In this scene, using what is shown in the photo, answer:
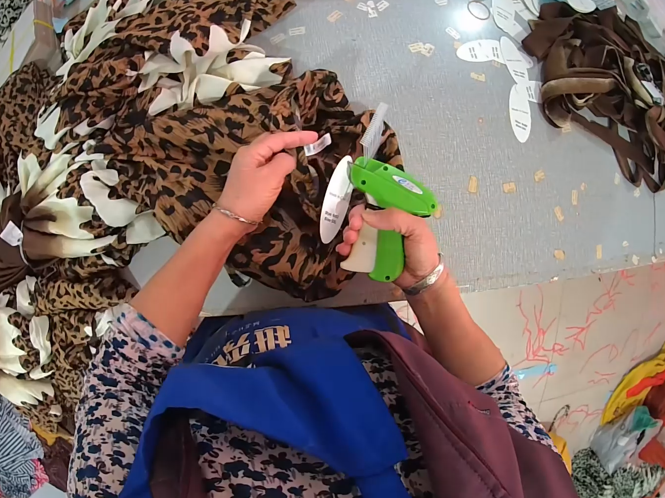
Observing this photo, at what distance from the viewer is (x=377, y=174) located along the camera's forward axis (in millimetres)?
316

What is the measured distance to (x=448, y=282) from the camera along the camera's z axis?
33.2 centimetres

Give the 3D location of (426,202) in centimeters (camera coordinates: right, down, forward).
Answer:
(10.3, -5.2, 32.1)

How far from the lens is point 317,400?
7.65 inches

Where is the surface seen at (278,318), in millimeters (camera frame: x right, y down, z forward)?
(-62, 79, 338)

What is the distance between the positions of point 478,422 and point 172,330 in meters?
0.275

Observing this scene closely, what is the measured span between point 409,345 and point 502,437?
102 millimetres

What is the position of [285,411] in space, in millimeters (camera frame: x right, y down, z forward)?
(-29, 104, 175)

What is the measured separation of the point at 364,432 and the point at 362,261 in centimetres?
19.0

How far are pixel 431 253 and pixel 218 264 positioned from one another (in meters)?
0.227

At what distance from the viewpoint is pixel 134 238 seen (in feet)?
1.279

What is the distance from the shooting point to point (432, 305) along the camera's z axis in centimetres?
33.6

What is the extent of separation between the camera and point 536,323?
117.3cm

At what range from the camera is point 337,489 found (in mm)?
141

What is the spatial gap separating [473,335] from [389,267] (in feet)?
0.447

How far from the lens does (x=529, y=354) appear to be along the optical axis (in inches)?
46.57

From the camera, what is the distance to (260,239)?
35.4 cm

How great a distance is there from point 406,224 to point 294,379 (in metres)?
0.184
